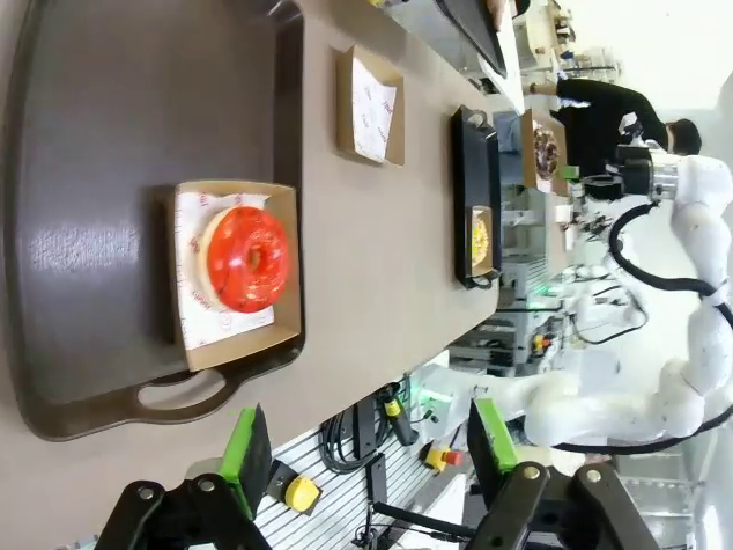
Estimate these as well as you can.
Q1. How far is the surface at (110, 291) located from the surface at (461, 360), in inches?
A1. 106.1 inches.

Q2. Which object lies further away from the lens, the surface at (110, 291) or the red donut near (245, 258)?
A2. The red donut near (245, 258).

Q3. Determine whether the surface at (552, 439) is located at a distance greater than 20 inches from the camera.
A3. Yes.

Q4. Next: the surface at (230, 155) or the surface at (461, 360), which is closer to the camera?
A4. The surface at (230, 155).

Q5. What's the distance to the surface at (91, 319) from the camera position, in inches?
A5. 10.2 inches.

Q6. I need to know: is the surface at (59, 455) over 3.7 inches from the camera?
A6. Yes.

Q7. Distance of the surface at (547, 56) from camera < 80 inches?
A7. No.

